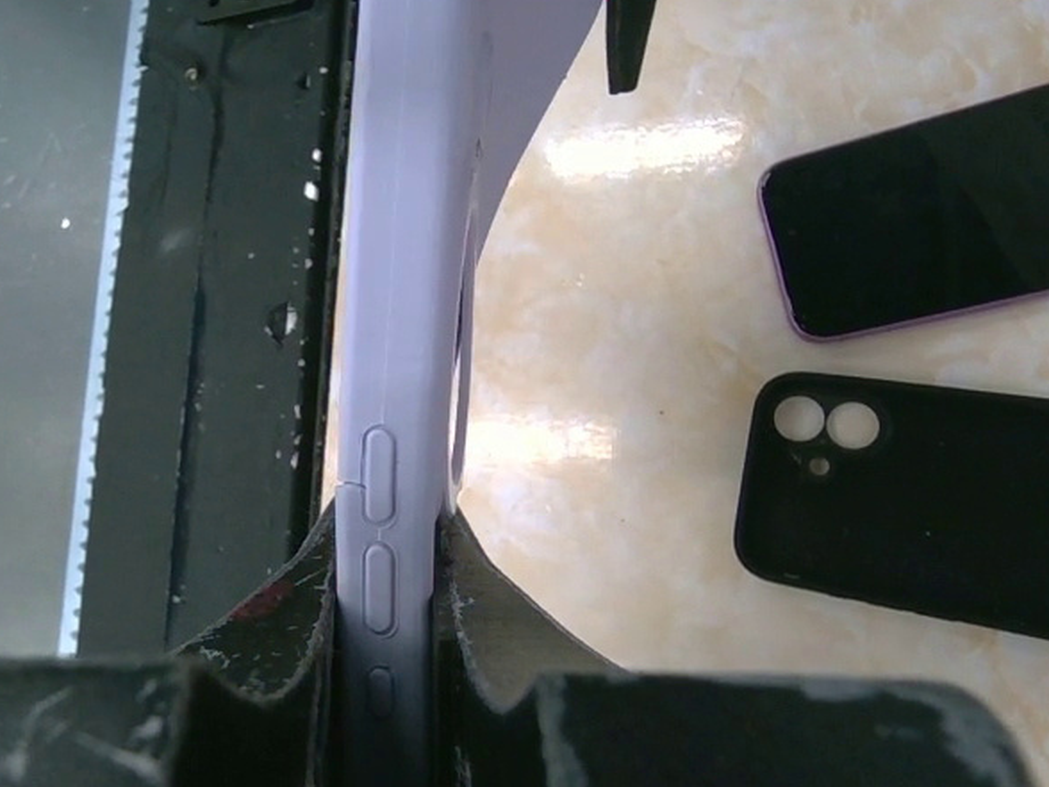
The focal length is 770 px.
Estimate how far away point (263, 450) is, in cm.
36.1
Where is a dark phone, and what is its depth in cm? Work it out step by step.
Position in the image: (998, 204)
Edge pixels: (962, 110), (1012, 298)
Size in the image = √((1012 - 962)² + (298 - 110)²) = 195 px
Actual size ≈ 7.0 cm
Depth = focal length × actual size / size in the image = 770 × 7.0 / 195 = 27.6 cm
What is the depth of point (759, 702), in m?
0.034
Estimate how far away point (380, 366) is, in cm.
8.7
